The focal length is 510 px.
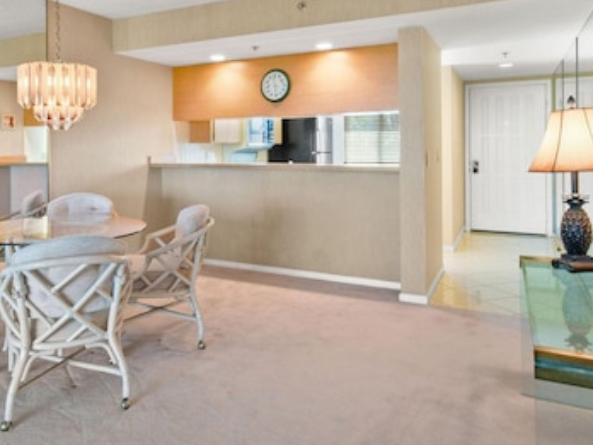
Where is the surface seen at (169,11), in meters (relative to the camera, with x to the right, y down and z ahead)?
(-1.15, -1.91, 4.30)

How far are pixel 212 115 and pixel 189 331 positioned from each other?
275 cm

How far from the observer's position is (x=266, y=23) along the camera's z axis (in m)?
3.98

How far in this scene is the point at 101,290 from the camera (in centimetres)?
224

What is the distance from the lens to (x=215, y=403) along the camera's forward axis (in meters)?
2.46

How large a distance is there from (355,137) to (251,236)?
1.74 metres

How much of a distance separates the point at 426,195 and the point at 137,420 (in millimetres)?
2799

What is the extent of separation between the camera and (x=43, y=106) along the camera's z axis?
322 centimetres

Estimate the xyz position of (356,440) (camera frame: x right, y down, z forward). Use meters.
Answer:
(0.23, 0.88, 2.22)

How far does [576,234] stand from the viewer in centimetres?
254

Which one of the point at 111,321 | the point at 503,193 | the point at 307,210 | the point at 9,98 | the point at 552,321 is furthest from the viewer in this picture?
the point at 503,193

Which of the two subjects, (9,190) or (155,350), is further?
(9,190)

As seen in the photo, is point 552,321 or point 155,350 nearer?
point 552,321

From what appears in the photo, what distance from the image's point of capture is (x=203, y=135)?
576 cm

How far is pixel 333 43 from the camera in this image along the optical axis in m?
4.51

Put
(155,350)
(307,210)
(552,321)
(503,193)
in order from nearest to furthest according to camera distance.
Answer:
(552,321) → (155,350) → (307,210) → (503,193)

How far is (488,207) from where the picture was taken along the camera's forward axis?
7.40m

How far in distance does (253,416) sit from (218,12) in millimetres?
3234

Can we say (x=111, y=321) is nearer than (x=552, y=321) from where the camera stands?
No

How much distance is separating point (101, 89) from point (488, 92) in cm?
519

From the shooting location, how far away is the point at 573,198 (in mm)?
2606

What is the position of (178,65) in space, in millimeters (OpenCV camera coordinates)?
(-1323, -1748, 5371)

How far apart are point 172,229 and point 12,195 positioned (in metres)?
1.60
